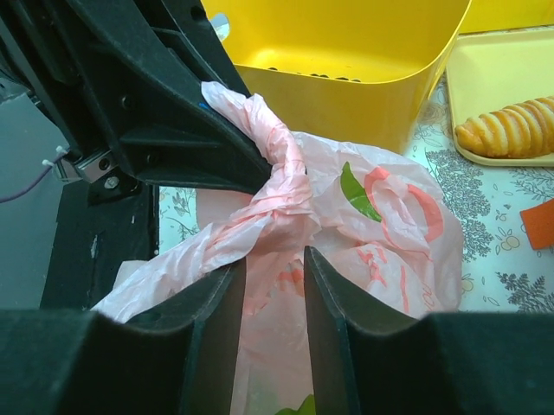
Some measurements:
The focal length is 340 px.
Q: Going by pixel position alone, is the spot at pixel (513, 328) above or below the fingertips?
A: The spot at pixel (513, 328) appears below the fingertips in the shot.
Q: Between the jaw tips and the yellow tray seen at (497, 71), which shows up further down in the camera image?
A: The jaw tips are further down in the camera image.
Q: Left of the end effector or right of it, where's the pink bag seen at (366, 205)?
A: It's right for the pink bag seen at (366, 205).
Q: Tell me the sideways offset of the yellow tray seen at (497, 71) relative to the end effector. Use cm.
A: For the yellow tray seen at (497, 71): 26.7 centimetres to the right.
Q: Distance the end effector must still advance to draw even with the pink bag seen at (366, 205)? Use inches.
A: I'd say 1.9 inches.
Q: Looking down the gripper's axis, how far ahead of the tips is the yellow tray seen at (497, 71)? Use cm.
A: About 31.2 centimetres.
